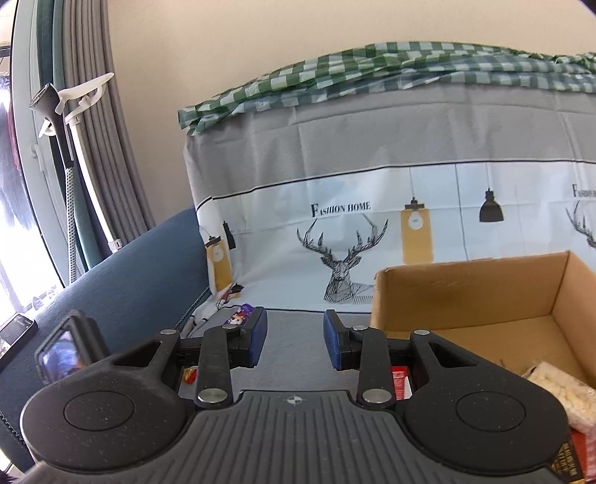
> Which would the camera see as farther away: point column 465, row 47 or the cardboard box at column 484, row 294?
Point column 465, row 47
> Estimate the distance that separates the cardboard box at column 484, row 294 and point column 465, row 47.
64.4 centimetres
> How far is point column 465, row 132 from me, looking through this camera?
44.6 centimetres
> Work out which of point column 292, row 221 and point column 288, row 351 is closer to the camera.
Point column 288, row 351
